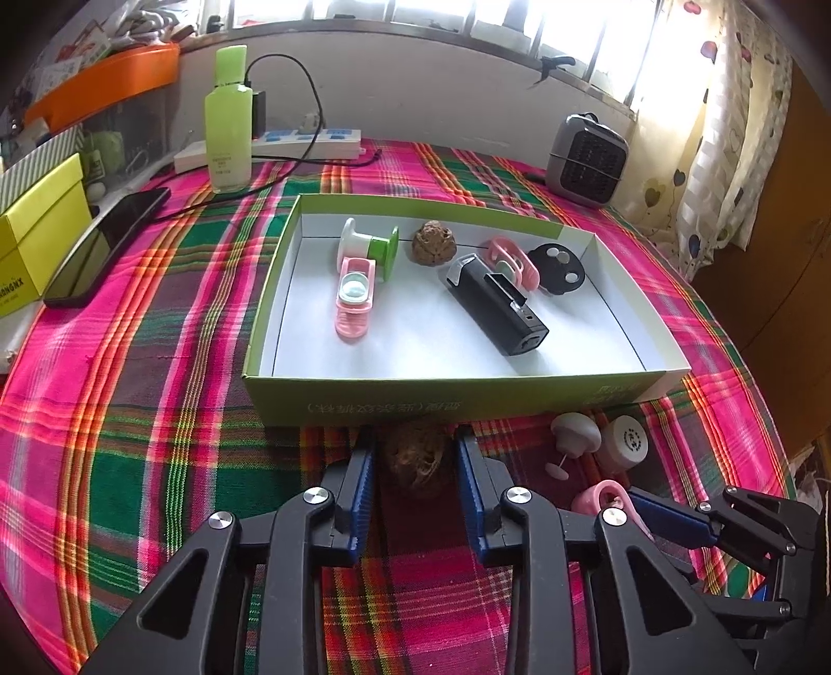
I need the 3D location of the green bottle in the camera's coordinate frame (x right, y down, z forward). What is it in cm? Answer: (-17.2, -19.8, 21.6)
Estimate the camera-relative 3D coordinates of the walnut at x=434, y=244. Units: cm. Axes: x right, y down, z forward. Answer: (1.2, -6.8, 19.3)
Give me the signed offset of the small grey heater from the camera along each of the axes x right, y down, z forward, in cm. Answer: (24.2, -27.1, 34.4)
